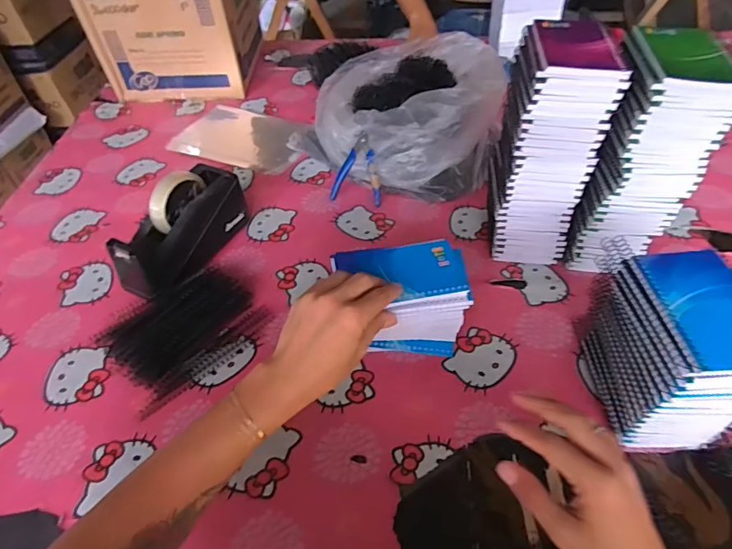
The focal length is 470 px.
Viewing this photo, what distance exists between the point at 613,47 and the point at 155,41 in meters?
0.90

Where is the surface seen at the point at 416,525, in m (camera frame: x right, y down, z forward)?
(0.048, 0.239, 0.442)

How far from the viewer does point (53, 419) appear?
53.1cm

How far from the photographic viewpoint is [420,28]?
3.771ft

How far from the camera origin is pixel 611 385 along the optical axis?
49.4cm

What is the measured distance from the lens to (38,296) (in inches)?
26.13

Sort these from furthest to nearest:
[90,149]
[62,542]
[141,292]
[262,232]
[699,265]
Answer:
[90,149]
[262,232]
[141,292]
[699,265]
[62,542]

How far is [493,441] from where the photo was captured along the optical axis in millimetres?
497

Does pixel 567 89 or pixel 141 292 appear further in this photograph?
pixel 141 292

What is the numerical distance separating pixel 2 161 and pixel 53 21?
765mm

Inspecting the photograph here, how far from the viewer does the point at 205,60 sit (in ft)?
3.30

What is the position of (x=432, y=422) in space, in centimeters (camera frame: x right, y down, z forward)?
(7.3, 16.3, 51.4)

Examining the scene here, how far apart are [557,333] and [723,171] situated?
1.617 ft

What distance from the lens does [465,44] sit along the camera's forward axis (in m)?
0.87

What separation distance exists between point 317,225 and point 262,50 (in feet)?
2.44

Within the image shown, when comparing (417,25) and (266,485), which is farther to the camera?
(417,25)

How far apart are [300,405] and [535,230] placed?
407 mm

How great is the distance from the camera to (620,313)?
1.558 ft

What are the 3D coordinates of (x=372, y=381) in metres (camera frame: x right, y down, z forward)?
(0.007, 0.127, 0.550)

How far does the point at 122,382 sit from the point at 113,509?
0.26 m

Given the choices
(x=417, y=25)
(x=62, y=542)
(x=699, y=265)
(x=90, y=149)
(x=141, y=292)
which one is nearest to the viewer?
(x=62, y=542)

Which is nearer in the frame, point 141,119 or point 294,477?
point 294,477

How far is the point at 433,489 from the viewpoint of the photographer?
46.4cm
